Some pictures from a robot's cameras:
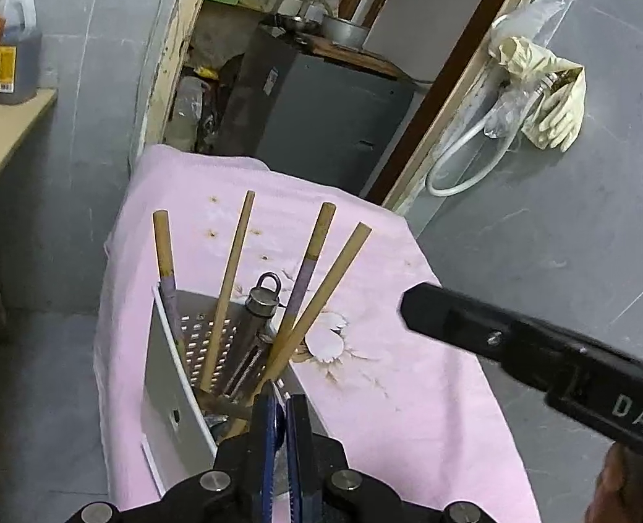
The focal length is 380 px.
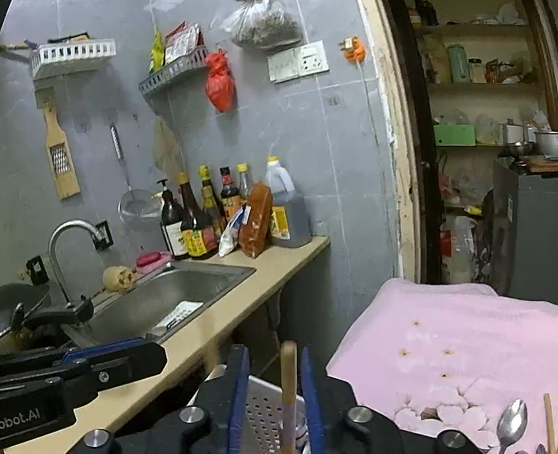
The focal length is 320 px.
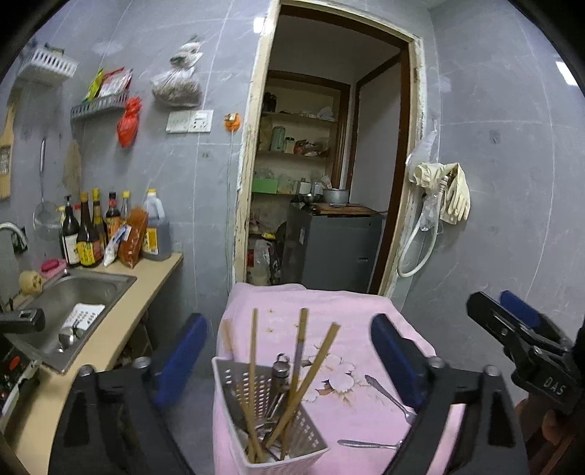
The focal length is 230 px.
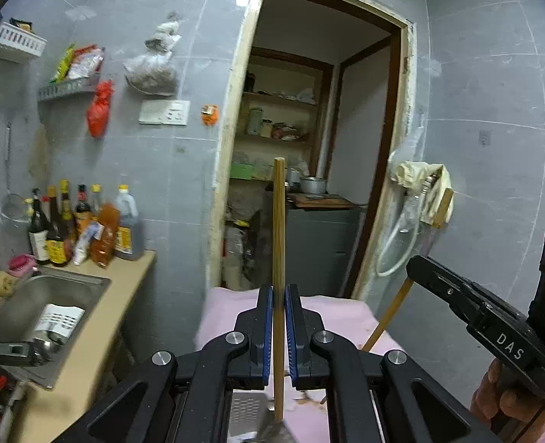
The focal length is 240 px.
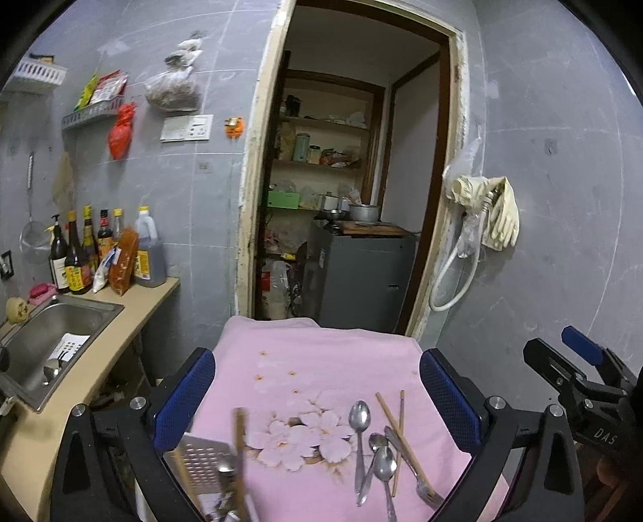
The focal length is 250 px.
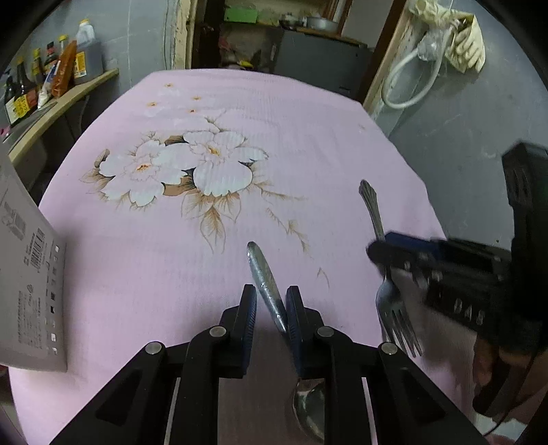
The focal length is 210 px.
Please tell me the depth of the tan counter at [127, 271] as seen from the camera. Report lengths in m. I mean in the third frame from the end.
I'd estimate 0.643 meters.

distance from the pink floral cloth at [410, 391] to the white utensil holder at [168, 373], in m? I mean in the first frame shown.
Straight line: 0.333 meters.

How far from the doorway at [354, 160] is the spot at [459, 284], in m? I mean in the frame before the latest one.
They're about 1.469 meters apart.

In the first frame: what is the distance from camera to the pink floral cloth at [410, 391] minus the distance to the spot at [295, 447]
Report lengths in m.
by 0.331 meters

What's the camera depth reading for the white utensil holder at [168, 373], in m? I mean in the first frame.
That's 0.156 meters.

